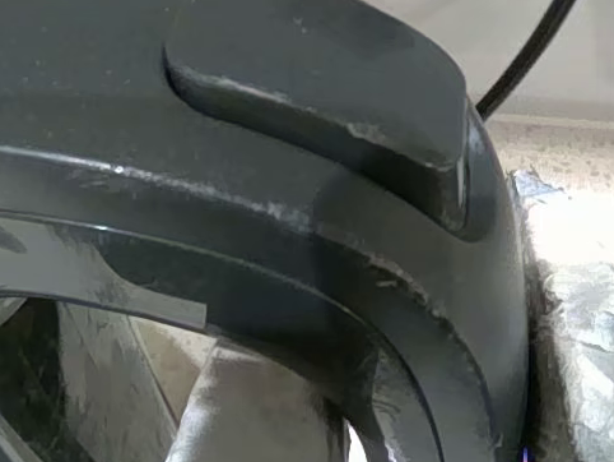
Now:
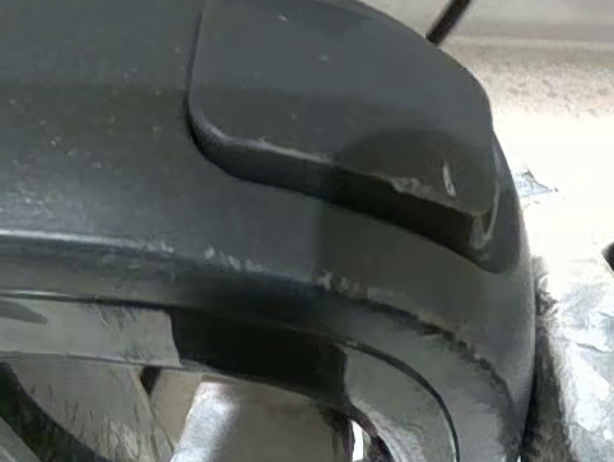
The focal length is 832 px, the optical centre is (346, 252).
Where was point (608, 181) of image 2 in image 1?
out of view
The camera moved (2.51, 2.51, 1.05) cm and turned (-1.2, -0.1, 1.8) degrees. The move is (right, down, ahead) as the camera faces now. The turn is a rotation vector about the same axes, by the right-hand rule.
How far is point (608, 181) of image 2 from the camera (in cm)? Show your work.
Same point in image 1: out of view, so can't triangulate
Estimated depth: about 38.1 cm
